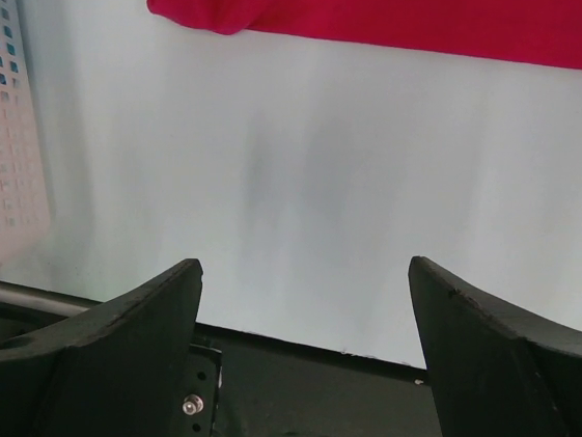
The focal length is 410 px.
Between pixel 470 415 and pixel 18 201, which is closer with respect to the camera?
pixel 470 415

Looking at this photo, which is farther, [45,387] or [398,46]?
[398,46]

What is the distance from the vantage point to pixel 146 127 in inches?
10.72

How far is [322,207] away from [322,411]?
5.41 inches

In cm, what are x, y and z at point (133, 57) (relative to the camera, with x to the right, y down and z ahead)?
(-10.3, -10.5, 26.7)

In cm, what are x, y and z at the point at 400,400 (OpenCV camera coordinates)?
(7.1, 11.8, 25.8)

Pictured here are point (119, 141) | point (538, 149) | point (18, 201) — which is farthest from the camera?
point (119, 141)

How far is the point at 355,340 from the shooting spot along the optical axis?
264 mm

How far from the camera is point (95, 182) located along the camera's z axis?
0.938 feet

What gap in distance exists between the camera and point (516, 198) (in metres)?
0.232

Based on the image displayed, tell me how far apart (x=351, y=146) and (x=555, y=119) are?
0.117 meters

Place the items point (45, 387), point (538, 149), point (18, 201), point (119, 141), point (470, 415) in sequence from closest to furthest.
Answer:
1. point (45, 387)
2. point (470, 415)
3. point (538, 149)
4. point (18, 201)
5. point (119, 141)

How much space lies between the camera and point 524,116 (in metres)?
0.225

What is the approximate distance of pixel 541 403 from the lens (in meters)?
0.065

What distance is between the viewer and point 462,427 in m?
0.099

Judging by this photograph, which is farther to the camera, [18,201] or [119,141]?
[119,141]

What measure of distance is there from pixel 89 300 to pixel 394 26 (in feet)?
0.907

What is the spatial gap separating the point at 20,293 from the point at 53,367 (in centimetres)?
29.8

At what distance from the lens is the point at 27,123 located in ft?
0.889

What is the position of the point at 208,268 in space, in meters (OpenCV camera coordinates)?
(-0.056, 0.034, 0.278)

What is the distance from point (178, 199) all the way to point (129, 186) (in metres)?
0.037

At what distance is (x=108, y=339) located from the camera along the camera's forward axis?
3.28 inches

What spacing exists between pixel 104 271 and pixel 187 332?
0.618ft
